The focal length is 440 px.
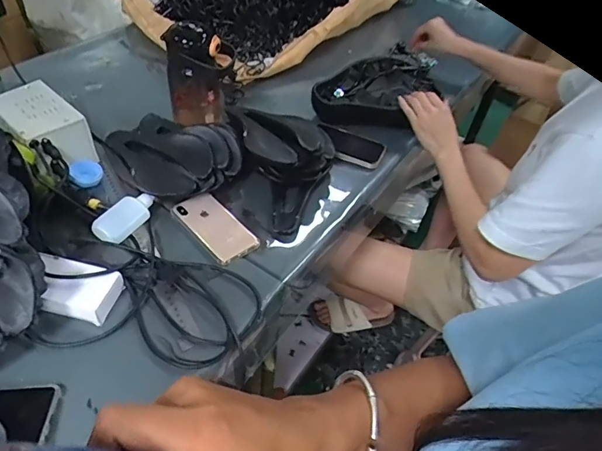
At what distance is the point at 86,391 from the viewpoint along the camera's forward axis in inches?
19.79

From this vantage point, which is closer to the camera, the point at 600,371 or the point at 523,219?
the point at 600,371

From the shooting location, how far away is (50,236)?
692 millimetres

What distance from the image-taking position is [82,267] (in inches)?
22.76

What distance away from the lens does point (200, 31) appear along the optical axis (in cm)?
73.3

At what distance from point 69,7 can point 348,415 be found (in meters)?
2.85

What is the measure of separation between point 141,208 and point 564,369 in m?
0.59

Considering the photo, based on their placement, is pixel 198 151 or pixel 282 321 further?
pixel 282 321

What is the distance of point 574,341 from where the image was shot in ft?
0.74

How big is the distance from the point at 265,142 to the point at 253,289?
239 mm

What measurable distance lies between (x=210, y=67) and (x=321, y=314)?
0.87m

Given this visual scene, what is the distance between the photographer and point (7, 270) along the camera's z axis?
19.35 inches

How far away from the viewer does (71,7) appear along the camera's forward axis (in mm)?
2435

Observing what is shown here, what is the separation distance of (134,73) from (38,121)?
0.64m

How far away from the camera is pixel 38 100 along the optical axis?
2.349ft

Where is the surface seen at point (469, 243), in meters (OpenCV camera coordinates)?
(0.274, 0.029, 0.720)

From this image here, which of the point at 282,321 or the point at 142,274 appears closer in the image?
the point at 142,274

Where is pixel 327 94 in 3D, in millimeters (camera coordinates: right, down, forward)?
(53, -266, 896)

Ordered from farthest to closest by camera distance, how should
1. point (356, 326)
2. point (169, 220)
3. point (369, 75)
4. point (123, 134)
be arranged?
point (356, 326)
point (369, 75)
point (123, 134)
point (169, 220)

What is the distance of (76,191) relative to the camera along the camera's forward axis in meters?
0.67

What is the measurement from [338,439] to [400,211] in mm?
1470

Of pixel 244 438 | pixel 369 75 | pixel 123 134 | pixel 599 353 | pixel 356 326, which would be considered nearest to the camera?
pixel 244 438

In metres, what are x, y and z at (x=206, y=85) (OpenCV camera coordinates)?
(-0.164, -0.243, 0.762)
